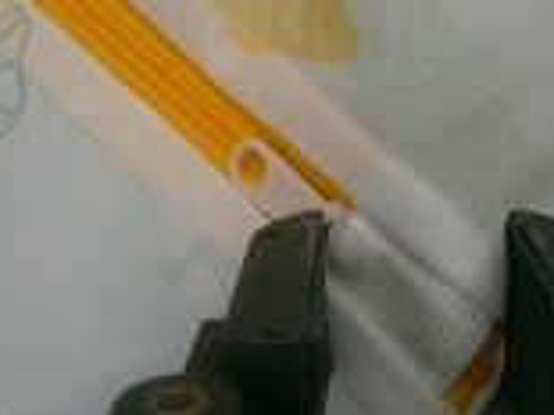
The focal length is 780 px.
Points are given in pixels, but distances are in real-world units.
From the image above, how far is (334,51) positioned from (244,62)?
12 millimetres

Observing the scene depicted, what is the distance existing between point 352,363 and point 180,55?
49 mm

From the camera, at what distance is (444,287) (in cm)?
9.2

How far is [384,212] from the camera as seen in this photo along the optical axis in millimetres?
97

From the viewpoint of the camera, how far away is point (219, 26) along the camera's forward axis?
0.371 feet

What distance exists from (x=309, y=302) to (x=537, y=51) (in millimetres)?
53

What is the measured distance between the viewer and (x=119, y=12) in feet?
0.420

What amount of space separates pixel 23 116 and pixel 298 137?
4.6 cm

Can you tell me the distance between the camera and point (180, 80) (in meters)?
0.108

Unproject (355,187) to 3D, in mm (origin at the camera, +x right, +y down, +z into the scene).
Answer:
(10, -2, 99)

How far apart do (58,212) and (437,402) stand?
0.175ft

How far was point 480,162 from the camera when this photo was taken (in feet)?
0.324

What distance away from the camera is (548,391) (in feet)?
0.248

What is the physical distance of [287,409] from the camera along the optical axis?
7.1 cm

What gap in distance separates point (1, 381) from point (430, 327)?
0.052 metres

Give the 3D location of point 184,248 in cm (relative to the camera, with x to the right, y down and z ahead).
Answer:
(-1.1, 0.5, 10.0)

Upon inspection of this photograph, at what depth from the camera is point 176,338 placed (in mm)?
96

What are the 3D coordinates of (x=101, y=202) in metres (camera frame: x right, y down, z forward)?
(-0.022, -0.001, 0.103)
